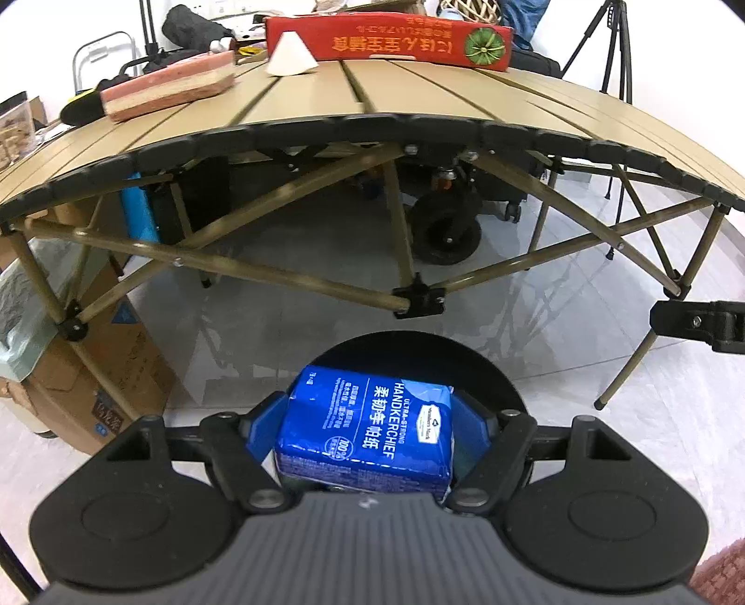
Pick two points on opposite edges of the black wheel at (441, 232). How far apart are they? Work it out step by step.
True size: about 17.3 cm
Edge pixels: (415, 204), (465, 258)
Size in pixels = sqrt((465 - 415)^2 + (258 - 204)^2) = 74 px
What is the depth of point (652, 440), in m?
0.479
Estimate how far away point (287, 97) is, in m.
0.160
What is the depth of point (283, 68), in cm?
24.0
